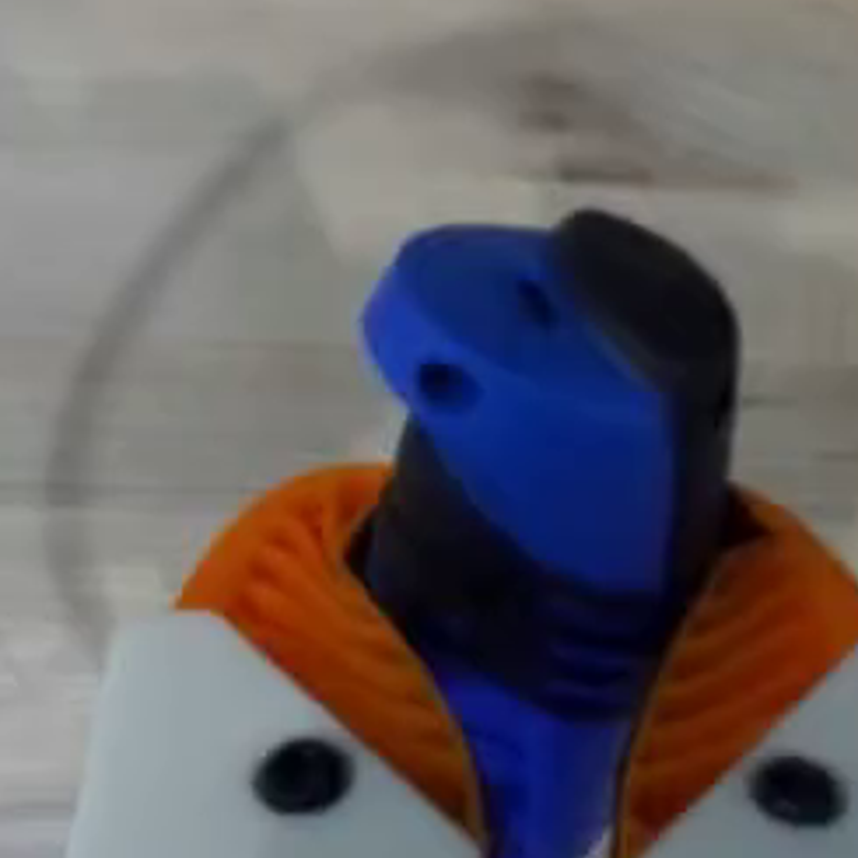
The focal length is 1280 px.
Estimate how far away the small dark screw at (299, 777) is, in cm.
14.4
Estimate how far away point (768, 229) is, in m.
0.350
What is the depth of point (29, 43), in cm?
31.5
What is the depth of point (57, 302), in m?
0.329
